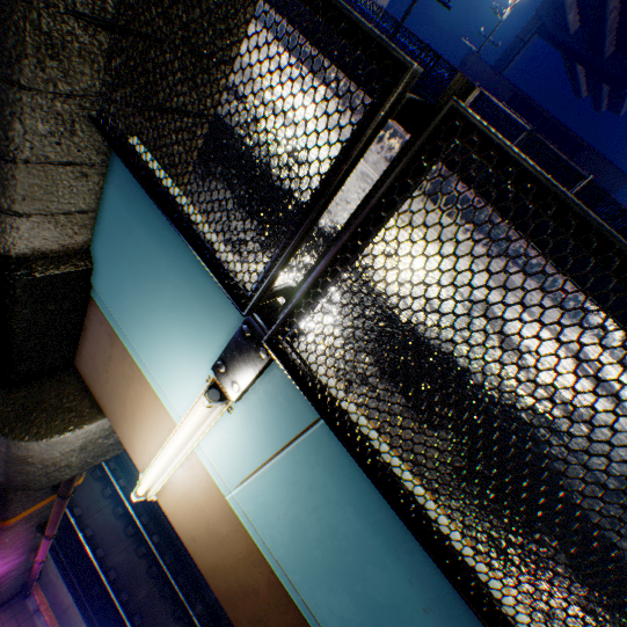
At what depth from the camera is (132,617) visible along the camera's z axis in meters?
15.2

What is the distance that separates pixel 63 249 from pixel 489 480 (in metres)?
4.71

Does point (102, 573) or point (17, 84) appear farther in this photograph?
point (102, 573)

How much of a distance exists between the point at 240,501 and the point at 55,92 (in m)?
2.60

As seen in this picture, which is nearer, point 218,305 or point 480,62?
point 218,305

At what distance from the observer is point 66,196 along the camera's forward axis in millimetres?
2311

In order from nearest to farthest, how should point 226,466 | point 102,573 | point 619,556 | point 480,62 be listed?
point 226,466, point 619,556, point 102,573, point 480,62

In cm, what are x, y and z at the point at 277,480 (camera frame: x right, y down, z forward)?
(-21, 98, 219)

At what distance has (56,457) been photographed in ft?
12.1

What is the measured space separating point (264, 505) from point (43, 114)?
2530 millimetres

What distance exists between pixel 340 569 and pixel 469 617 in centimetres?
69

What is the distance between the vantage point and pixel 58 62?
1.72 meters

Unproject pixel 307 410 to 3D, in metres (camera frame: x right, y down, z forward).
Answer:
(-0.03, 0.49, 1.89)

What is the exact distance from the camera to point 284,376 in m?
1.92

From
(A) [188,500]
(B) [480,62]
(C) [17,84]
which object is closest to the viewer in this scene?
(C) [17,84]

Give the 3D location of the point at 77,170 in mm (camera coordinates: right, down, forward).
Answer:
(-1454, -876, 2222)

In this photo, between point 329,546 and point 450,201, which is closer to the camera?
point 329,546

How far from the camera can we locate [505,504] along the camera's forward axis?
4.16ft

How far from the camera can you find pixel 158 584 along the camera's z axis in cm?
1623

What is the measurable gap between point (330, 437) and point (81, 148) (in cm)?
216

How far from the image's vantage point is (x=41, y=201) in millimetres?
2220

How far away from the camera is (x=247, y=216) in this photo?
4948mm

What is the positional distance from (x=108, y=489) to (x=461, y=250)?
1828cm
